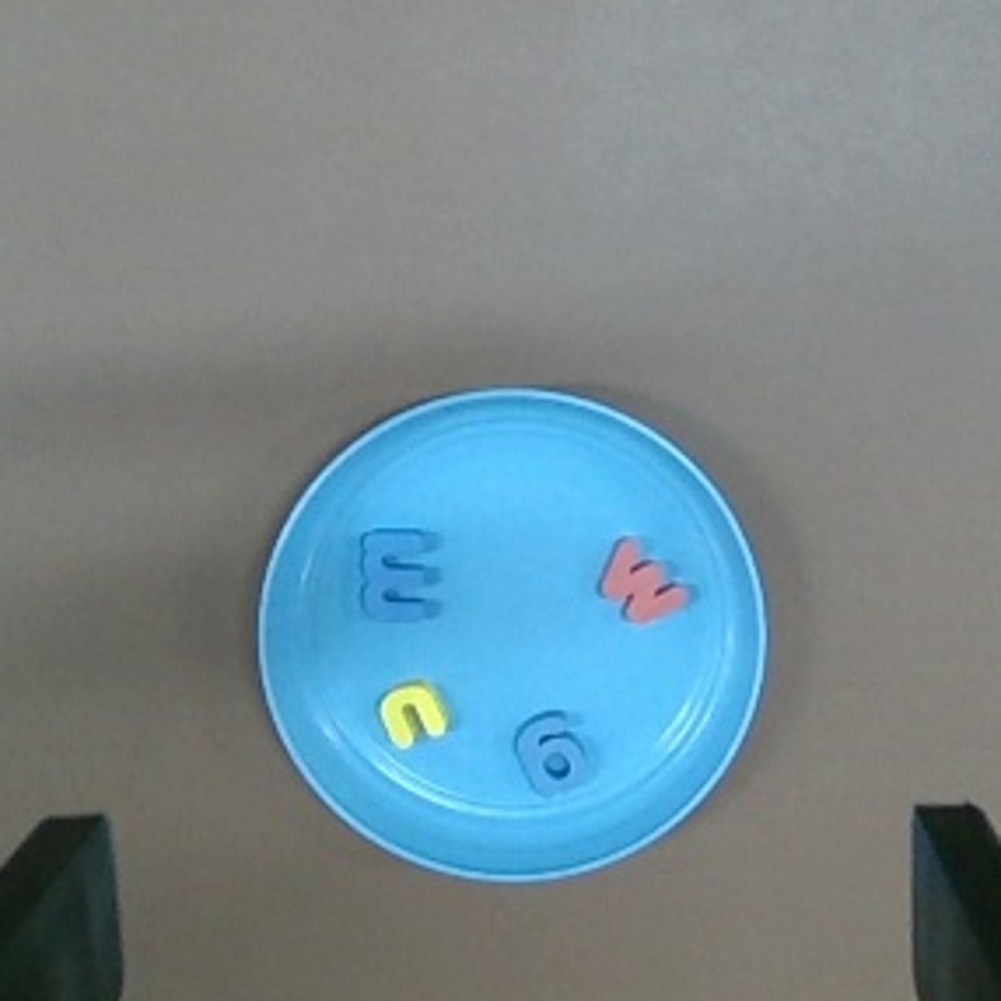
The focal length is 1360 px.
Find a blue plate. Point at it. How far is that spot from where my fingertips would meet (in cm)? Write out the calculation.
Where the fingertips would meet: at (516, 827), depth ≈ 16.4 cm
Blue plate: at (509, 624), depth ≈ 54.6 cm
Ahead = object depth - fingertip depth = 54.6 - 16.4 = 38.2 cm
Right of the fingertips ≈ -2.8 cm
Down from the fingertips ≈ 5.7 cm
Total distance = sqrt(ahead^2 + right^2 + down^2) = sqrt(38.2^2 + (-2.8)^2 + 5.7^2) = 38.7 cm
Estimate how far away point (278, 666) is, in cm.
53.0
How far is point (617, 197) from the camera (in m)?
0.54
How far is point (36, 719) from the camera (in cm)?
55.1
